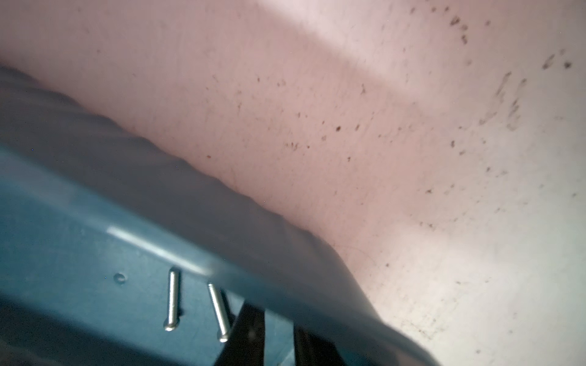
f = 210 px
* **distance from camera to the point at column 275, row 27:** 0.083 metres
* **estimated depth of the point at column 450, row 101:** 0.093 metres
* **the point at column 392, row 53 ↔ the point at column 109, row 341 distance:** 0.202 metres
* **the point at column 410, row 218–the point at column 71, row 44 distance:** 0.165 metres
* **farther one between the point at column 109, row 341 and the point at column 392, row 53:** the point at column 109, row 341
* **measured depth of the point at column 410, row 218:** 0.105 metres
* **distance the point at column 450, row 101 to the point at column 275, row 27:** 0.083 metres
